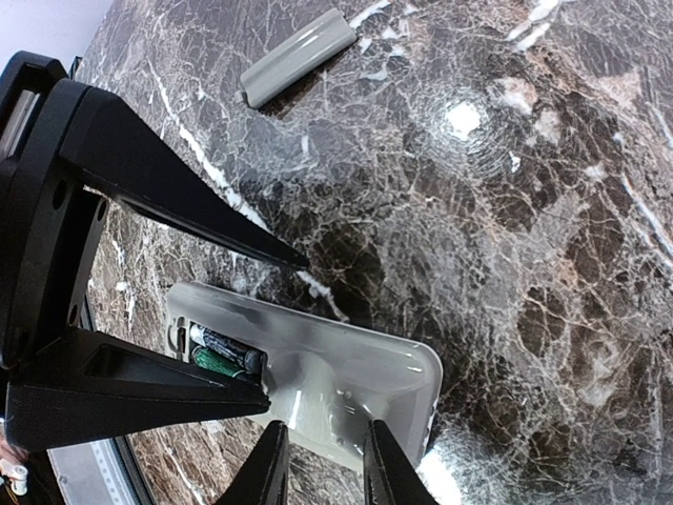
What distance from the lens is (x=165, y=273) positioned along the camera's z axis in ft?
0.66

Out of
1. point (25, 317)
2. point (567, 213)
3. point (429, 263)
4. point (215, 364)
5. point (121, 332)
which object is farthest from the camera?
point (121, 332)

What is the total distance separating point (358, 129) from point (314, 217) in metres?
0.04

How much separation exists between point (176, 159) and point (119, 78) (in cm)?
29.7

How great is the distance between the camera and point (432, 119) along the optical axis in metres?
0.11

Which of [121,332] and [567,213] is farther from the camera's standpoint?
[121,332]

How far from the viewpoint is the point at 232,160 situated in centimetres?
16.8

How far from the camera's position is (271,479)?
0.07 meters

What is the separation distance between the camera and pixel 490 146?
3.97 inches

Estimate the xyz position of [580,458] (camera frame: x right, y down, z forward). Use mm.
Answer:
(77, 62, 78)

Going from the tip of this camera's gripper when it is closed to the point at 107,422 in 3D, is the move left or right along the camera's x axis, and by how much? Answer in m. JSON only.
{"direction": "left", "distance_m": 0.056}

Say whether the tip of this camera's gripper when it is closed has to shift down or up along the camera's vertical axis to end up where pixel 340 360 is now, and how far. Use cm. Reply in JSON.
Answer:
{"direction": "up", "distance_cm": 1.9}

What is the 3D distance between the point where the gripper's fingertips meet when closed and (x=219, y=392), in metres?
0.04

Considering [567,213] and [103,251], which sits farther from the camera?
[103,251]

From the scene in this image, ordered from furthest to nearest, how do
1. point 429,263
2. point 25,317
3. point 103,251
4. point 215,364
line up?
1. point 103,251
2. point 215,364
3. point 429,263
4. point 25,317

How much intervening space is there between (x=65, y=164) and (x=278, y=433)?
0.273 ft

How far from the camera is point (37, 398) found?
6.1 cm

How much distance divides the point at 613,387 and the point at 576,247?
43 millimetres

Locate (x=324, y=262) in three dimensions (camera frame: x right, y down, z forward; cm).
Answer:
(-0.1, 0.3, 13.5)

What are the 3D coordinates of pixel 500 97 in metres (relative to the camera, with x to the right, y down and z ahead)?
(0.055, -0.050, 0.099)

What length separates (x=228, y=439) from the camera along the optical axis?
165mm

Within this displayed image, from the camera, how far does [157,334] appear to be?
206 millimetres

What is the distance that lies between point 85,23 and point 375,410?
61.6 centimetres

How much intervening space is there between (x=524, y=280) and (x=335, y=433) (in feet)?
0.24

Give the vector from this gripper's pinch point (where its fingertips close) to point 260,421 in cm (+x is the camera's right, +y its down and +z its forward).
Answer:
(-2.6, 1.4, 3.6)

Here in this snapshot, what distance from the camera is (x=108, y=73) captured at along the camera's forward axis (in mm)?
303

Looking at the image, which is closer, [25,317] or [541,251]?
[25,317]
